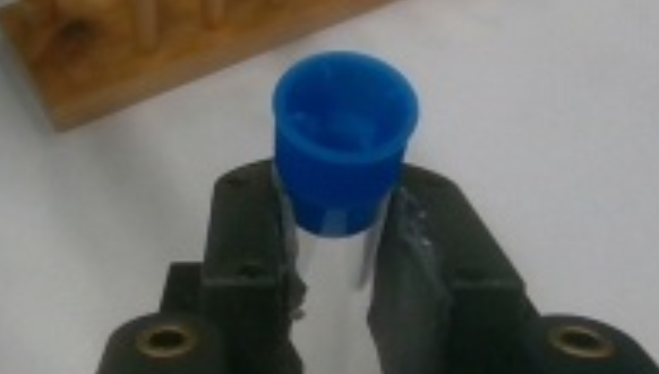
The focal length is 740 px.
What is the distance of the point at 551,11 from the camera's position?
0.351 metres

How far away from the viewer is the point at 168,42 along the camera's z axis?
294 mm

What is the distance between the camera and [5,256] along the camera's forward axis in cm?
24.0

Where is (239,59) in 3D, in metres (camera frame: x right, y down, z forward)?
(-0.038, -0.054, 0.309)

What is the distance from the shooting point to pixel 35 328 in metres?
0.225

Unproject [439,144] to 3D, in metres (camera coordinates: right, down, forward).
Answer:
(0.042, -0.016, 0.292)

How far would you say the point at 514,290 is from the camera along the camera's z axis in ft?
0.252

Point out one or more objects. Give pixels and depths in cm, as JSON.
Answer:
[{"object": "blue-capped test tube", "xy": [344, 144], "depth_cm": 7.6}]

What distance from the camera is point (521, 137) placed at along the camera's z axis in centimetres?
29.7

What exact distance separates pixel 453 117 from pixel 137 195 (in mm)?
128

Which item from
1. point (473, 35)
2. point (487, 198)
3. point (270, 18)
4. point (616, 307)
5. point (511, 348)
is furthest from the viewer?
point (473, 35)

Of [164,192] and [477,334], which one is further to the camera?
[164,192]

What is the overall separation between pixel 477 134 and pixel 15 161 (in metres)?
0.178

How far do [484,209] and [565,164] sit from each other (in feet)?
0.137

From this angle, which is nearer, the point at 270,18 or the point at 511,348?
the point at 511,348

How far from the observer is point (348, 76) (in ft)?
0.244

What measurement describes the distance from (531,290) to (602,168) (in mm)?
67

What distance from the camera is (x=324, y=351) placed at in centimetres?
9.7
